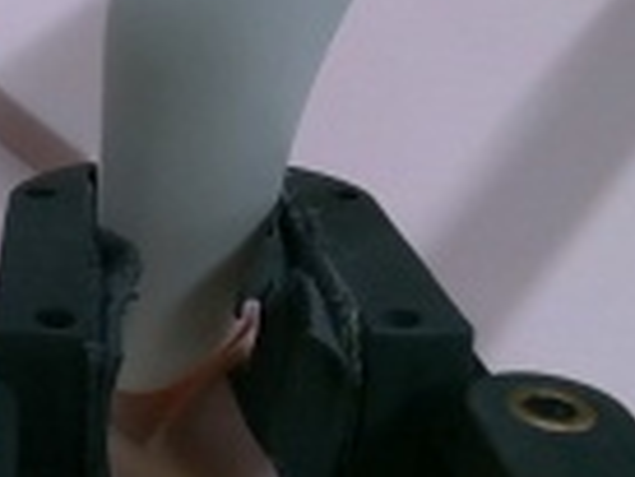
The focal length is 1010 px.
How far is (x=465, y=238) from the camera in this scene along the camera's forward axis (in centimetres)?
13.5

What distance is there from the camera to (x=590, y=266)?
0.450 ft

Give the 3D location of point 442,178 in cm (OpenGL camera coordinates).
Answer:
(1.6, 0.8, -14.3)

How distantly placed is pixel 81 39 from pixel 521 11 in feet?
0.25

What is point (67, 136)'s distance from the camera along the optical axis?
12.3cm

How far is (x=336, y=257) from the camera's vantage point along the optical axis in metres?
0.09

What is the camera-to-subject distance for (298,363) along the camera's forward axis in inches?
3.53

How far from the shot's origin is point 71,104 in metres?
0.13

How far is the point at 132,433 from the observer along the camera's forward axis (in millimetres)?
111

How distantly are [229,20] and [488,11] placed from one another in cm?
10.5

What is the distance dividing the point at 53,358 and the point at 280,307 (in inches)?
1.05

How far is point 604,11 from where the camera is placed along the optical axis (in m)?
0.18

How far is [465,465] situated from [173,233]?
33mm

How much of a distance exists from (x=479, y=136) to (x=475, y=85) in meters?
0.01

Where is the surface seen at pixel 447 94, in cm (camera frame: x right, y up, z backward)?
(1.9, 2.2, -15.9)

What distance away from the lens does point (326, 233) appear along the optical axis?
0.09 metres

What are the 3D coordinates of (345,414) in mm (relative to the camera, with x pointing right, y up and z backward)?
(2, -14, -81)

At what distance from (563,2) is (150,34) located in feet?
0.38
